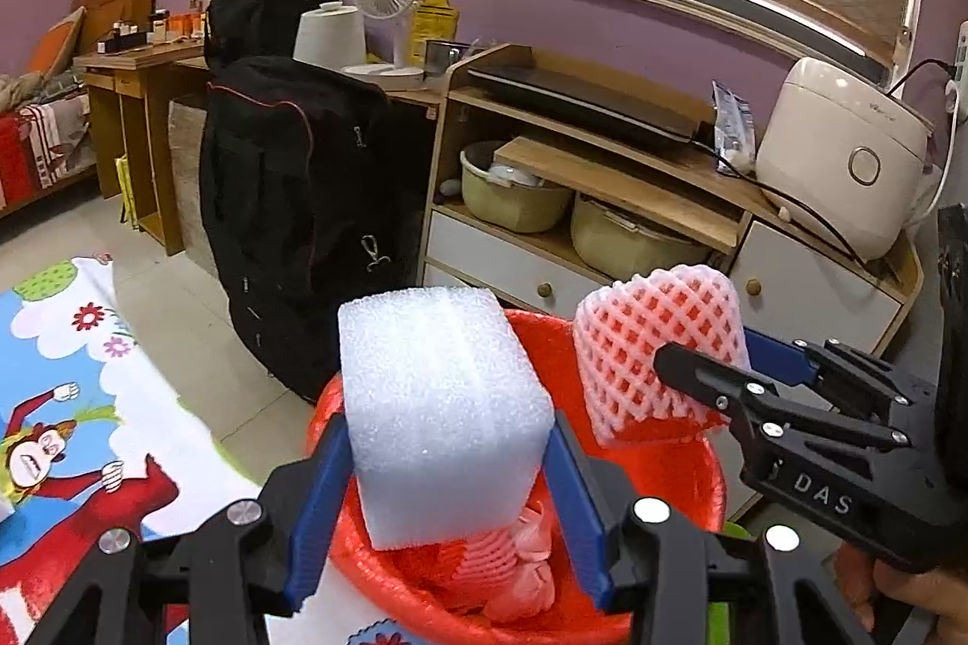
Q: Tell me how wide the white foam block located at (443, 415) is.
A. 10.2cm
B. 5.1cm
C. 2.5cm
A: B. 5.1cm
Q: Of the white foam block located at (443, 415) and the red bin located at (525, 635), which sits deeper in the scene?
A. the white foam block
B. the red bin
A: B. the red bin
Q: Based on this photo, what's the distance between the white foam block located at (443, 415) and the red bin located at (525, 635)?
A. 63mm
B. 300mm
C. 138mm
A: C. 138mm
